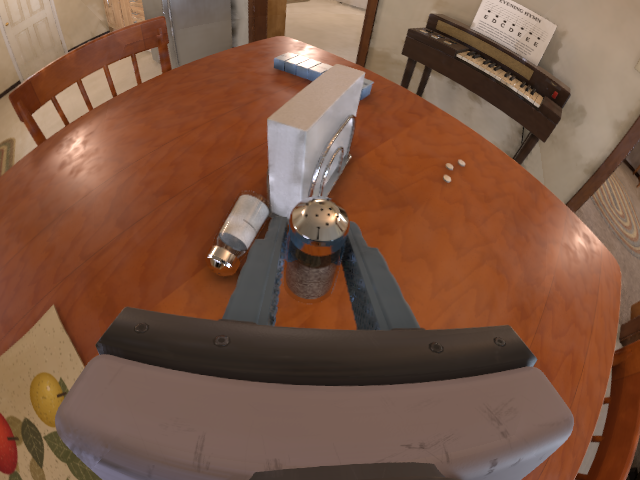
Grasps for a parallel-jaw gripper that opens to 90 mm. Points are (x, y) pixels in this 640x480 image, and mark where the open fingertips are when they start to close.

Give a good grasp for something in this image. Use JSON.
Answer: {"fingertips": [[203, 252], [244, 284]]}

